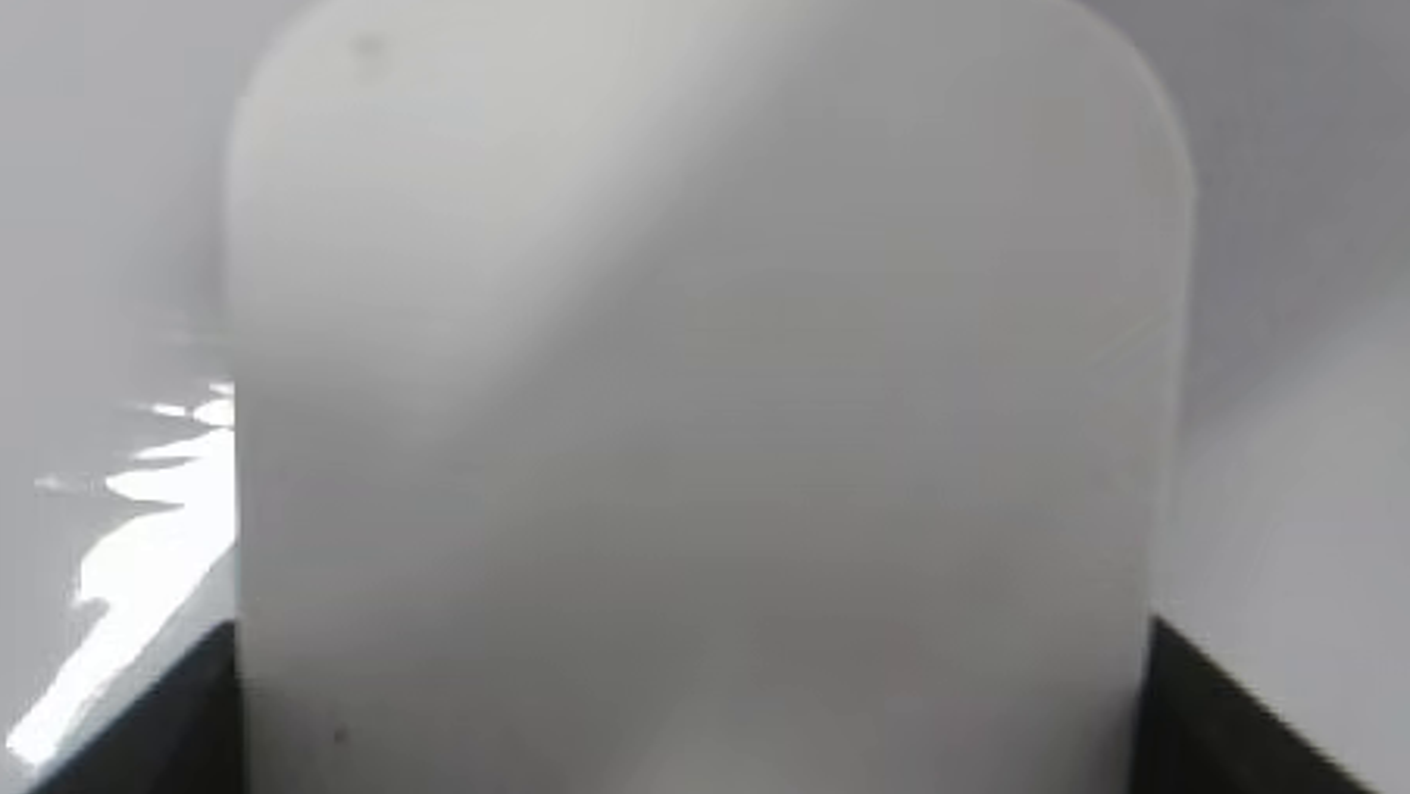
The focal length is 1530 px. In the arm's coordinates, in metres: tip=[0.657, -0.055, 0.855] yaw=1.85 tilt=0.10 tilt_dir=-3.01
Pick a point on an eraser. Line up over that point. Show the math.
Eraser: at (701, 479)
Spot straight below the gripper: (677, 712)
Gap right in the picture ≈ 0.001 m
Gap up in the picture ≈ 0.026 m
Picture right, in the arm's axes = (cos(yaw), sin(yaw)) = (cos(1.85), sin(1.85)) = (-0.276, 0.961)
Picture up, in the arm's axes = (-sin(yaw), cos(yaw)) = (-0.961, -0.276)
Move = gap right × picture right + gap up × picture up = 0.001 × (-0.276, 0.961) + 0.026 × (-0.961, -0.276) = (-0.025, -0.006) m
Target = tip + move = (0.657, -0.055) + (-0.025, -0.006) = (0.632, -0.061) m
Distance to move = √((-0.025)² + (-0.006)²) = 0.026 m
Lined up to begin with (within 0.02 m)? 0.026 ≥ 0.02, so no
